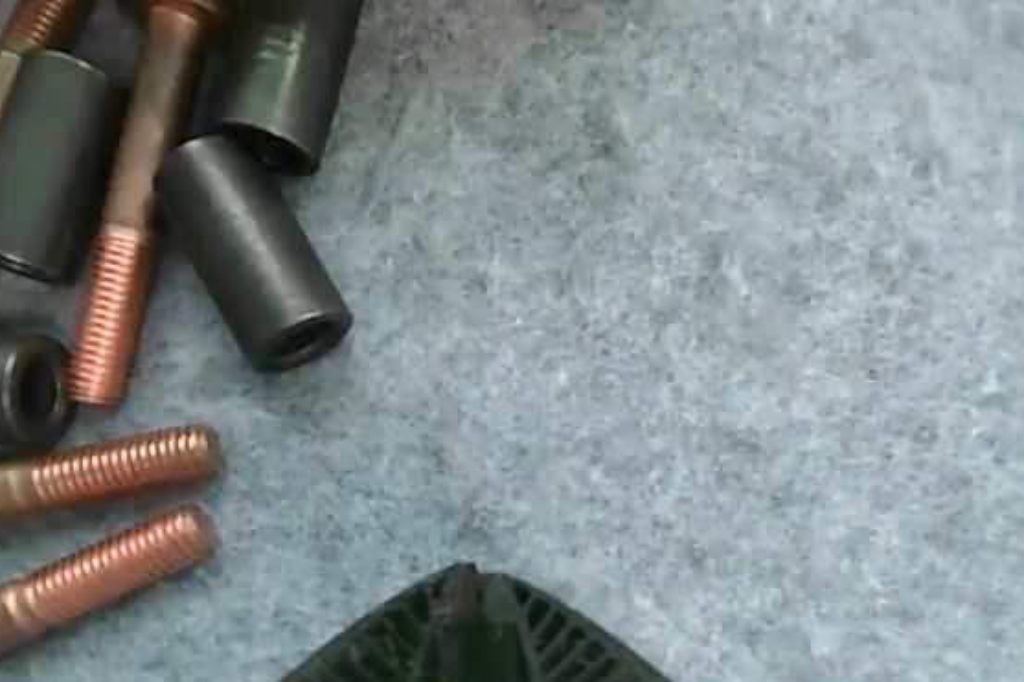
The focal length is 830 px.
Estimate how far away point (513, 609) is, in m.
0.115
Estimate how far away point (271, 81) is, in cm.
13.7
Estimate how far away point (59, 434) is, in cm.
13.8
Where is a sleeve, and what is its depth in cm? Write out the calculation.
Position in the image: (254, 249)
Opposite edges: (189, 140), (311, 359)
Size in pixels = √((311 - 189)² + (359 - 140)²) = 251 px
Real size ≈ 4.0 cm
Depth = focal length × real size / size in pixels = 830 × 4.0 / 251 = 13.2 cm
